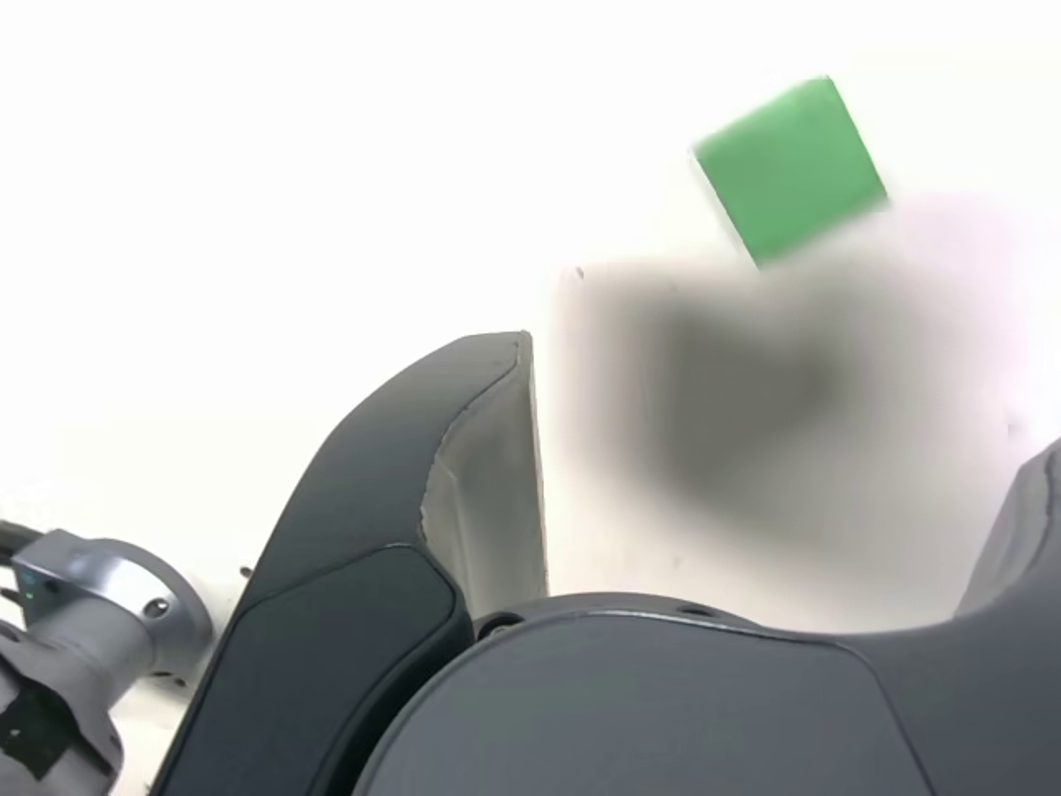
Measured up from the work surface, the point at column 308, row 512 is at 7.5 inches.
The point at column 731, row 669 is 8.1 inches above the work surface.
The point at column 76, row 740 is 3.5 inches above the work surface.
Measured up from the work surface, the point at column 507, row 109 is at 0.0 inches.
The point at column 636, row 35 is 0.0 inches above the work surface.
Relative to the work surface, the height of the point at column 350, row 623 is 8.1 inches.
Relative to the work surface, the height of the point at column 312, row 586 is 7.9 inches.
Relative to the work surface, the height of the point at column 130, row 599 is 0.8 inches.
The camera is 9.8 inches above the work surface.
